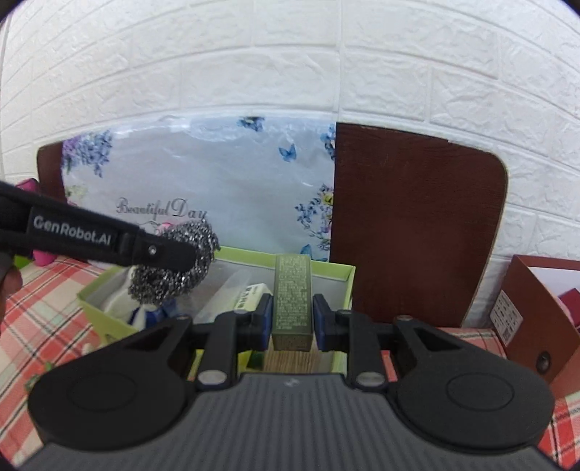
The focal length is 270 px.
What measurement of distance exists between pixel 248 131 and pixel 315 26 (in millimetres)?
149

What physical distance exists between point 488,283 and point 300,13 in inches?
17.09

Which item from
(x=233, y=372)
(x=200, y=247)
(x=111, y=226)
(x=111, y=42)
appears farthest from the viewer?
(x=111, y=42)

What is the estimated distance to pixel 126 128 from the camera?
1.034 ft

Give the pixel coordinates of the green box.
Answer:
(326, 270)

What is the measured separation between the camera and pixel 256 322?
9.8 centimetres

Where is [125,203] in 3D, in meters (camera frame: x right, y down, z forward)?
(-0.254, -0.048, 0.356)

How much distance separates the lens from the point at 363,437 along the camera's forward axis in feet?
0.125

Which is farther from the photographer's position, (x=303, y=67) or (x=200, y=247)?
(x=303, y=67)

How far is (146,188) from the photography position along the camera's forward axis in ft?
1.109

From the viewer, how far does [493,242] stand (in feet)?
0.878

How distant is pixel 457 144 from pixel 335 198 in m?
0.153

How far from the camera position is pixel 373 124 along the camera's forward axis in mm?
271

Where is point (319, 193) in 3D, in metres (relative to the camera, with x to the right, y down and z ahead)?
(0.031, -0.045, 0.295)

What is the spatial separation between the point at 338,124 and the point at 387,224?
0.123m

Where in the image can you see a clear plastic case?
(227, 294)

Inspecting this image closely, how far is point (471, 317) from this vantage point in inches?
13.16

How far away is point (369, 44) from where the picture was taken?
23.4 centimetres

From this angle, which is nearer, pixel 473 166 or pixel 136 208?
pixel 473 166
